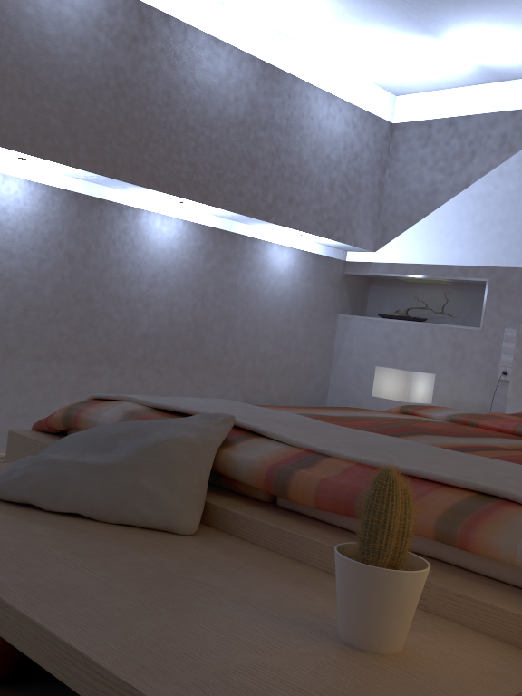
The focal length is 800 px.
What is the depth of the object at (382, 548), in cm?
122.1
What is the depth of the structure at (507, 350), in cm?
447.8
